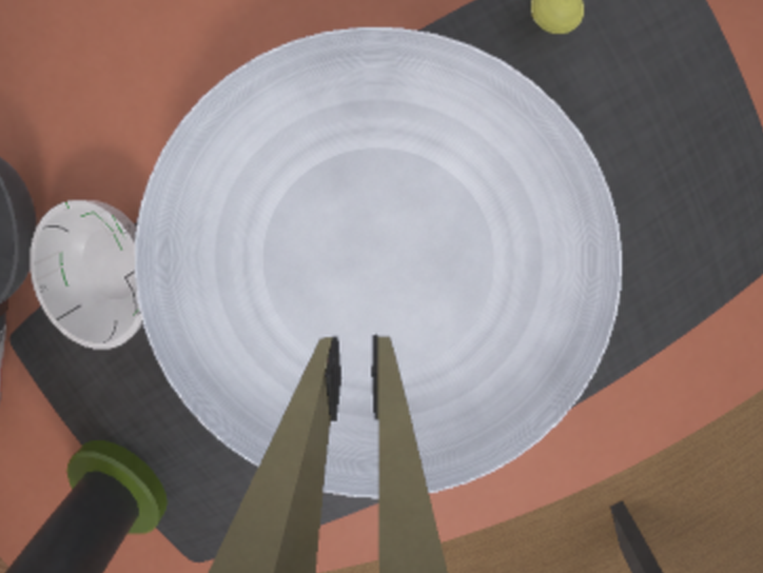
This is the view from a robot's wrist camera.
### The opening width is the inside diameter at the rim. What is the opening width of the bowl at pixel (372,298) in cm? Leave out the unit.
24

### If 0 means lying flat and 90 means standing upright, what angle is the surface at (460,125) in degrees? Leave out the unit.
30

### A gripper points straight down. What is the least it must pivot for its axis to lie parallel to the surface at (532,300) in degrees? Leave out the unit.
60

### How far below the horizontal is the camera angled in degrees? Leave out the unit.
73

